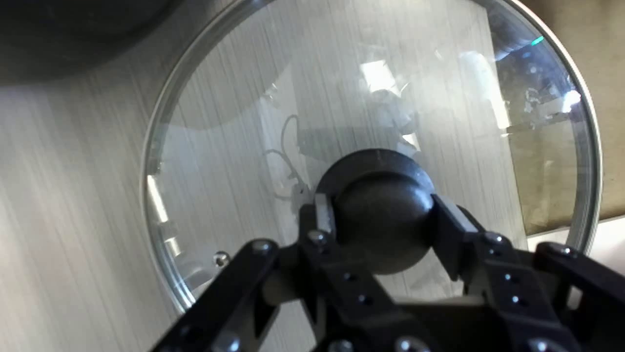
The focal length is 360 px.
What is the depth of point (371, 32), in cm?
19.3
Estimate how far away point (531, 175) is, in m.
0.201
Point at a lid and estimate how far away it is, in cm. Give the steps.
Position in the image: (311, 81)
Endpoints: (144, 165), (590, 98)
Size in the image = √((590 - 144)² + (165 - 98)²) = 451 px
True size ≈ 24.8 cm
Depth = focal length × true size / size in the image = 360 × 24.8 / 451 = 19.8 cm
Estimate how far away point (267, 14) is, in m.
0.193
